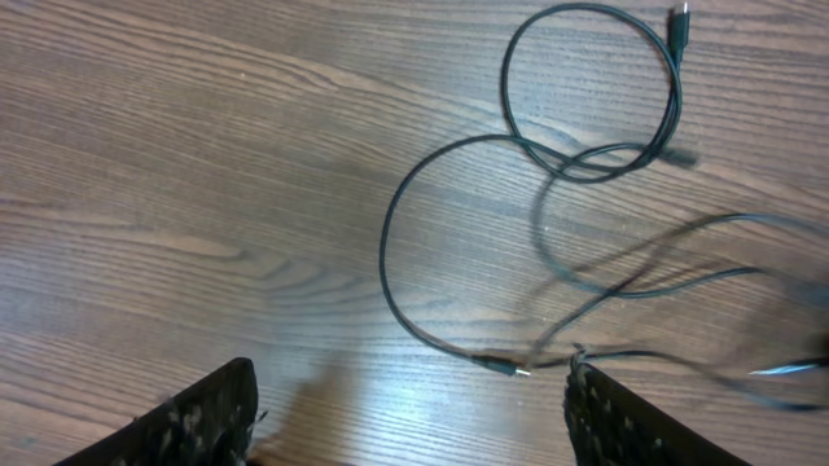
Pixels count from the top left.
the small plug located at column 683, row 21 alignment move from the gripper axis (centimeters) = right: 20.4 and up: 7.8
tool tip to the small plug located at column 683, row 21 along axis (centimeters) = 28.6
